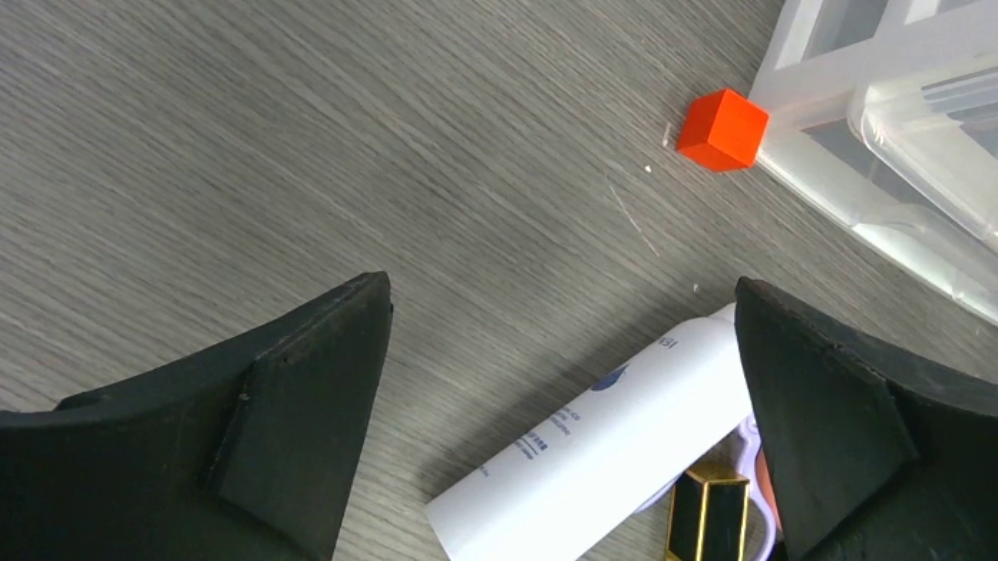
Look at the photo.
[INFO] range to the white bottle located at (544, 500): 7.8 inches.
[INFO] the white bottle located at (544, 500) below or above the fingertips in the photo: Below.
